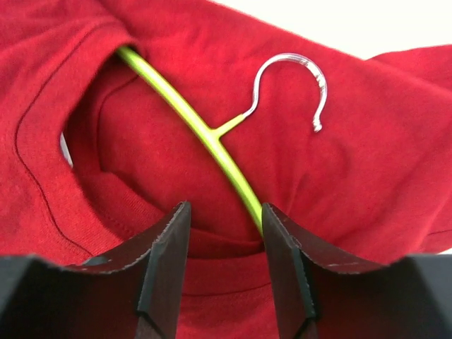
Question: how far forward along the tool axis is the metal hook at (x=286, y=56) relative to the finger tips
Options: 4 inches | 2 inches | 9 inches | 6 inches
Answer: 4 inches

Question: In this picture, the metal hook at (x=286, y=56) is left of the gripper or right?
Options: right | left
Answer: right

